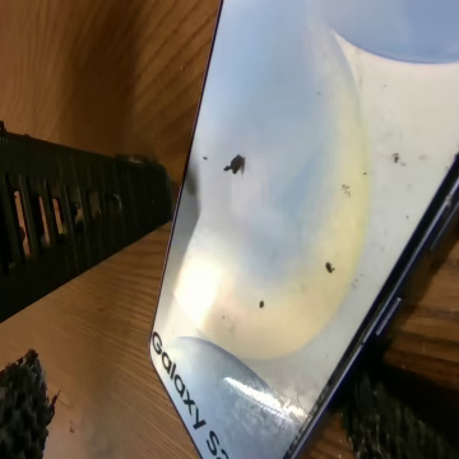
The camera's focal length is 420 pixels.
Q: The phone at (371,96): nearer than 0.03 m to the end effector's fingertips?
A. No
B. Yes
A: A
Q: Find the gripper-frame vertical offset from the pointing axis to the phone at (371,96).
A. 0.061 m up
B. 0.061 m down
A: A
